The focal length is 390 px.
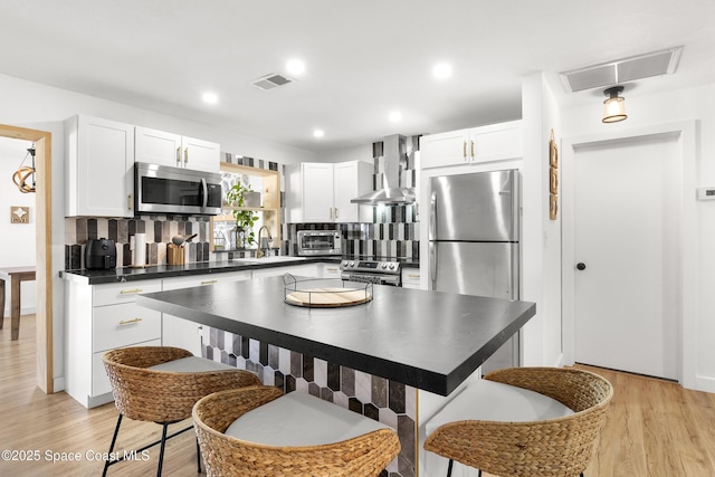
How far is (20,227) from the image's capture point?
6090 millimetres

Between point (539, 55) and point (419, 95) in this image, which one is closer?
point (539, 55)

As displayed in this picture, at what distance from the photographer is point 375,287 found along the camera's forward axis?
7.07 feet

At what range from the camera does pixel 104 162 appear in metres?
3.14

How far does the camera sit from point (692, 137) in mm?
3123

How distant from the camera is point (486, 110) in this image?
379 cm

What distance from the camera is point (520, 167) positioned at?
3186 millimetres

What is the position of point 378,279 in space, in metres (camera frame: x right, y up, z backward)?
(0.22, -0.43, -4.06)

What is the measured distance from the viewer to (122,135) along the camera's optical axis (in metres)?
3.24

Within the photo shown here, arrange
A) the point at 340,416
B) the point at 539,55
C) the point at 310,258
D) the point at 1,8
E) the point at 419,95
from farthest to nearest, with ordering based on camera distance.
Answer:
1. the point at 310,258
2. the point at 419,95
3. the point at 539,55
4. the point at 1,8
5. the point at 340,416

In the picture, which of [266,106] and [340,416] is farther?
[266,106]

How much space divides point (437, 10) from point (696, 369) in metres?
3.38

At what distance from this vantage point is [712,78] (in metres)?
3.00

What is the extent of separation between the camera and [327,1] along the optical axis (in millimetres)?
2029

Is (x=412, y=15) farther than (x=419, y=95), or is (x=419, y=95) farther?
(x=419, y=95)

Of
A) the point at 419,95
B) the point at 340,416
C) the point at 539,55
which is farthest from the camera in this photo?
the point at 419,95

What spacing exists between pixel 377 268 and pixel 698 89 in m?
3.12

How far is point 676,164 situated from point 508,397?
10.5 feet

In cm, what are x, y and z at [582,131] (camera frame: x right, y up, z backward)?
(210, 100, -361)

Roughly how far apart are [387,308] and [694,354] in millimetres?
3100

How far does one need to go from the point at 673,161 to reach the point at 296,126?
360 centimetres

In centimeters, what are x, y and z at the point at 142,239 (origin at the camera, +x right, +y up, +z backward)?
(-195, -1, -352)

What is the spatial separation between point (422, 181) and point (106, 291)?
2.77 m
